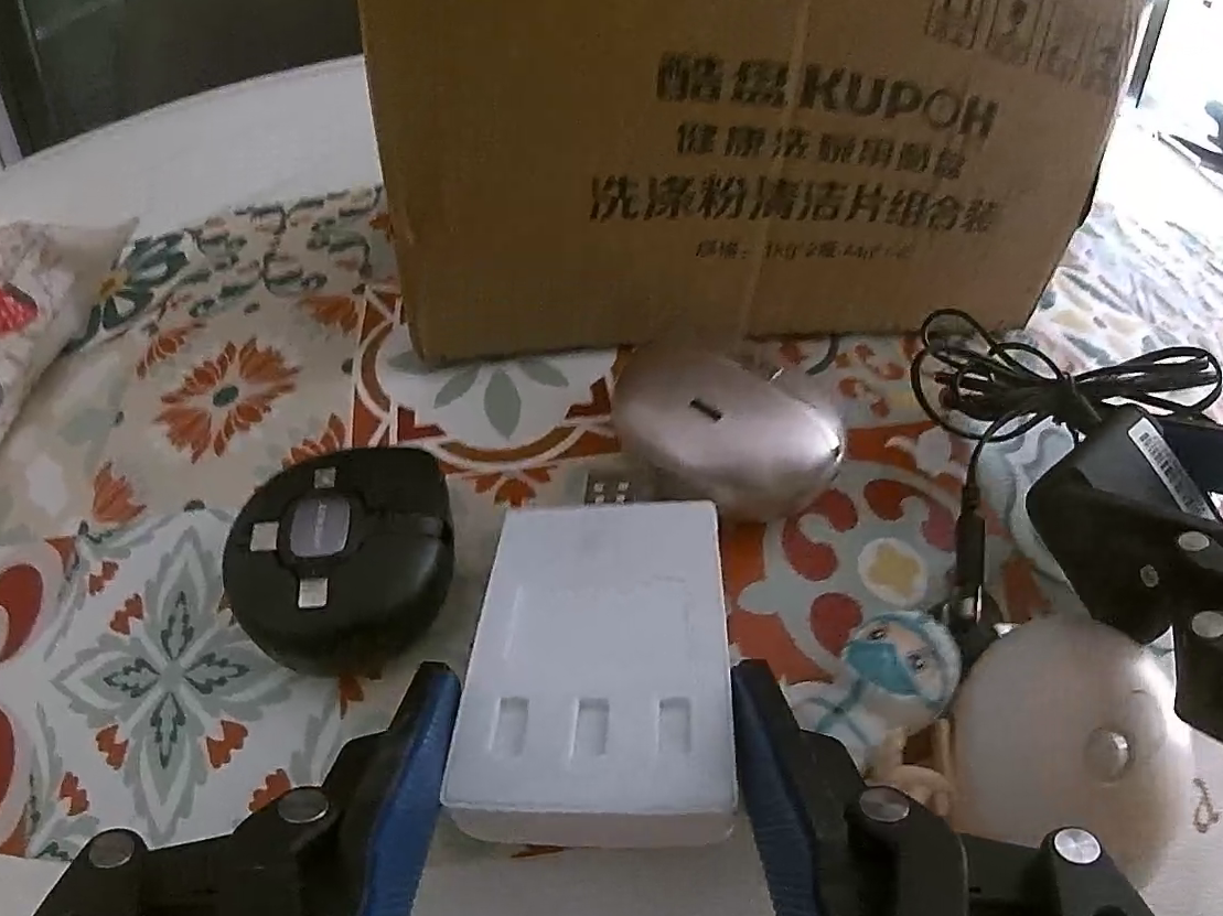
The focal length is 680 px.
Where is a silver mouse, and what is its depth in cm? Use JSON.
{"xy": [749, 441], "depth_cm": 15.7}
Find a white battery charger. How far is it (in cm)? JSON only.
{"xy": [596, 714], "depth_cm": 11.2}
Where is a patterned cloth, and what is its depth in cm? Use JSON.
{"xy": [75, 680], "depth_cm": 13.8}
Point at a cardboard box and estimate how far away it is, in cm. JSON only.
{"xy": [699, 93], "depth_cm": 14.0}
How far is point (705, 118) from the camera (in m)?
0.146
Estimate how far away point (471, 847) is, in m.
0.124
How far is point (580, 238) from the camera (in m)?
0.170
